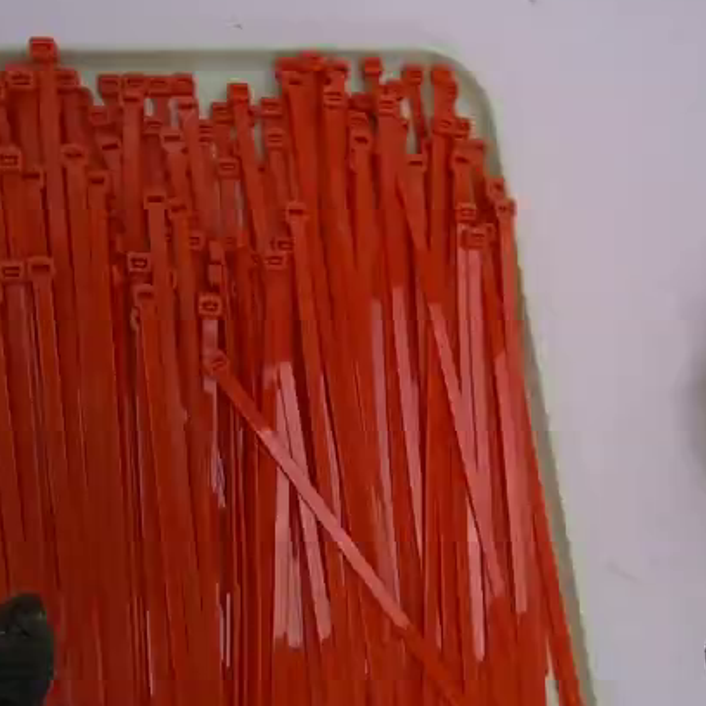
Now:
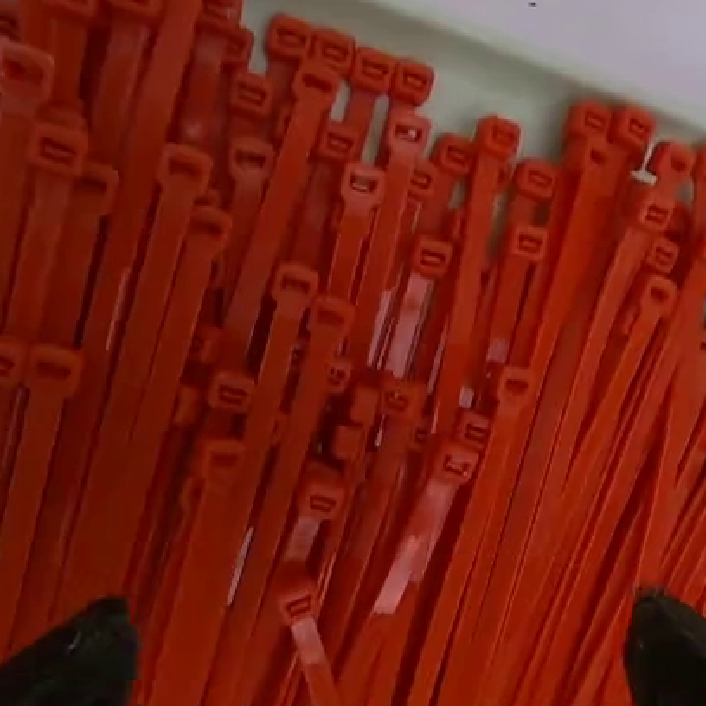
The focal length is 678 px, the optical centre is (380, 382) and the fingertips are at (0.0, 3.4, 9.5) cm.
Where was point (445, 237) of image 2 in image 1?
[231, 155]
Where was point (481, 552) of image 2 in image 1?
[319, 313]
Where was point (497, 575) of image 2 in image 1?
[338, 324]
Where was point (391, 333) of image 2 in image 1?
[221, 214]
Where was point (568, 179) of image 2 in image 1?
[285, 100]
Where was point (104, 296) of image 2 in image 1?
[56, 227]
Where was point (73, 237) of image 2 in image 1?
[30, 201]
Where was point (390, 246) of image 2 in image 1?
[199, 167]
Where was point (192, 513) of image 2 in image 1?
[140, 330]
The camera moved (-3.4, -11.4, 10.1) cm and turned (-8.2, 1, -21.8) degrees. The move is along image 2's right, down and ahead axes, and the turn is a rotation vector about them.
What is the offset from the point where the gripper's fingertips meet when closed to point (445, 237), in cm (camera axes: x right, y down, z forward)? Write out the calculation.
Match in image 1: (231, 155)
Lens distortion: small
With the camera's turn undone = (231, 155) rotated by (8.2, -1, 21.8) degrees = (329, -3)
Parallax in y = -3 - 237 = -240 px
Pixels from centre = -3 - 382 = -385 px
Depth = (focal length * move down - pixels from centre * move ahead) / parallax = (678 * (-11.4) - (-385) * 10.1) / (-240) = (-7729.2 - (-3888.5)) / (-240) = -3840.7 / (-240) = 16.0 cm
Right of the camera = (x - centre x) * depth / focal length = (445 - 380) * 16.0 / 678 = 1.5 cm
Down from the camera = (y - centre y) * depth / focal length = (237 - 382) * 16.0 / 678 = -3.4 cm
Offset = (right, down, depth) - fingertips = (1.5, -3.4, 16.0) - (0.0, 3.4, 9.5) = (1.5, -6.8, 6.5) cm
Between the fingers? no
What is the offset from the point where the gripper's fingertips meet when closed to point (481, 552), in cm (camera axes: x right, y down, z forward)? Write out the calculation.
Match in image 1: (319, 313)
Lens distortion: small
With the camera's turn undone = (319, 313) rotated by (8.2, -1, 21.8) degrees = (355, 194)
Parallax in y = 194 - 552 = -358 px
Pixels from centre = 194 - 382 = -188 px
Depth = (focal length * move down - pixels from centre * move ahead) / parallax = (678 * (-11.4) - (-188) * 10.1) / (-358) = (-7729.2 - (-1898.8)) / (-358) = -5830.4 / (-358) = 16.3 cm
Right of the camera = (x - centre x) * depth / focal length = (481 - 380) * 16.3 / 678 = 2.4 cm
Down from the camera = (y - centre y) * depth / focal length = (552 - 382) * 16.3 / 678 = 4.1 cm
Offset = (right, down, depth) - fingertips = (2.4, 4.1, 16.3) - (0.0, 3.4, 9.5) = (2.4, 0.7, 6.8) cm
Between the fingers? no
